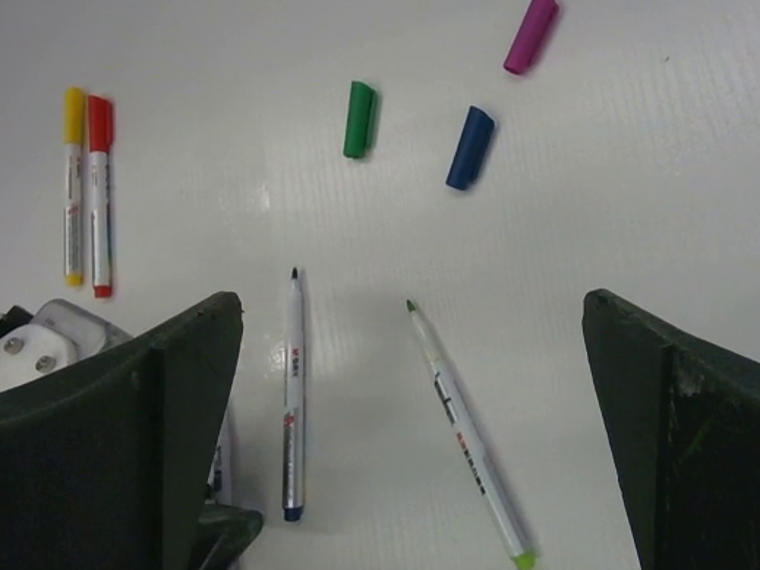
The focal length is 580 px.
### In order to align with the yellow-capped pen at (x=75, y=98), should the arm translate left or right?
left

### In order to align with the green cap at (x=362, y=94), should the arm translate left or right?
left

### In order to align with the purple cap at (x=544, y=8), should the arm translate left or right?
right

### In order to align with the blue cap at (x=479, y=125), should the arm translate left or right?
right

### how far ahead of the gripper tips is the yellow-capped pen at (x=75, y=98) along its axis
(Unit: millimeters) A rough figure will do.
approximately 254 mm

### How far does the camera sit from the blue cap at (x=479, y=125) in millimeters? A rough figure will do.
approximately 288 mm

